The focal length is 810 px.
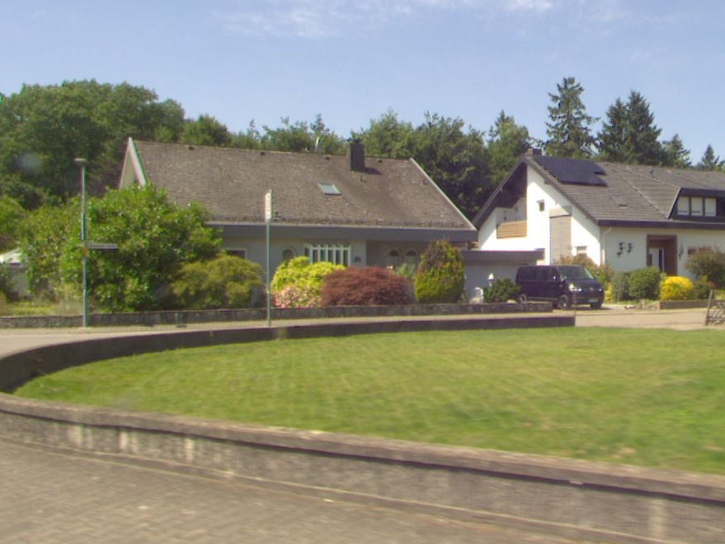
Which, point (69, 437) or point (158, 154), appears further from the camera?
point (158, 154)

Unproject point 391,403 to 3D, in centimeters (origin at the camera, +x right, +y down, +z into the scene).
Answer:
(33, 140, 908)

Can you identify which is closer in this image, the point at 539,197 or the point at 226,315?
the point at 226,315

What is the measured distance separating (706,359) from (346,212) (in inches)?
1059

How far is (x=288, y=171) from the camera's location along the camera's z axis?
39.4 metres

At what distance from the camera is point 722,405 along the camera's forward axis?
7.27 metres

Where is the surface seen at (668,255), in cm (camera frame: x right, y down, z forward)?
(1747, -91, 4406)

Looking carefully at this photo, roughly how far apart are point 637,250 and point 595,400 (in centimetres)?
3670

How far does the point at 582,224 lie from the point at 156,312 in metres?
24.0

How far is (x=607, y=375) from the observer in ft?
31.6

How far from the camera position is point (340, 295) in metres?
30.8

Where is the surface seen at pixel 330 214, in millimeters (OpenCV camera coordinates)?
(-1261, -2390, 36206)

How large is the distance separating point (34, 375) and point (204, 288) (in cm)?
1649

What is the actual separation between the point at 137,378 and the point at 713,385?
821cm

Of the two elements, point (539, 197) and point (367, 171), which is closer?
point (367, 171)

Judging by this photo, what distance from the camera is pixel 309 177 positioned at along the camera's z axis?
39385 mm

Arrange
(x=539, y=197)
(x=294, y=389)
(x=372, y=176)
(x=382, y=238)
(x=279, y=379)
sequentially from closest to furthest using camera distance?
(x=294, y=389) → (x=279, y=379) → (x=382, y=238) → (x=372, y=176) → (x=539, y=197)

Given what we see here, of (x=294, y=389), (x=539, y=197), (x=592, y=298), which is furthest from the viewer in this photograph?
(x=539, y=197)

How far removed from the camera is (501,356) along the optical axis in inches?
514

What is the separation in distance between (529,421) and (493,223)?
4510 cm

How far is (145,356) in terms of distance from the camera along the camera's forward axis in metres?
15.7

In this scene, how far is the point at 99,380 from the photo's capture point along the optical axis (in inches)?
490

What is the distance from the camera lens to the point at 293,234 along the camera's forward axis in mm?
34577
